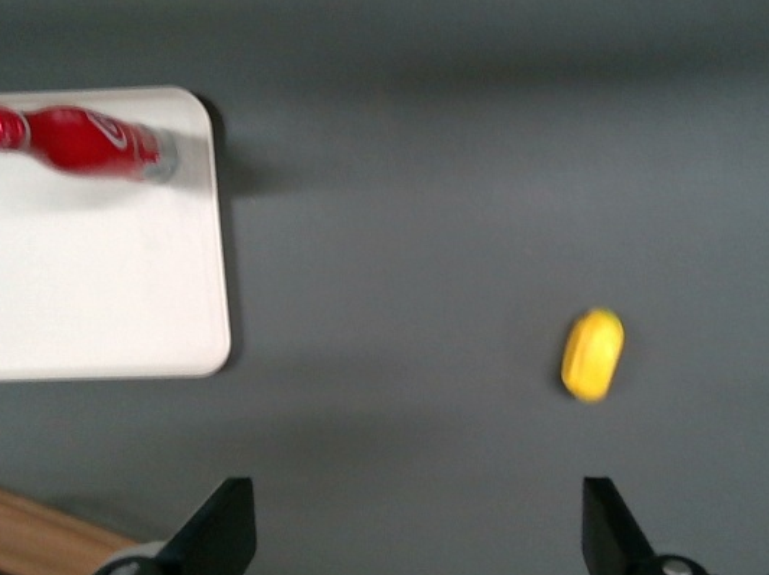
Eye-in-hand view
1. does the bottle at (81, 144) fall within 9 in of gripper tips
no
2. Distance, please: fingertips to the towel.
The camera can't see the towel from here.
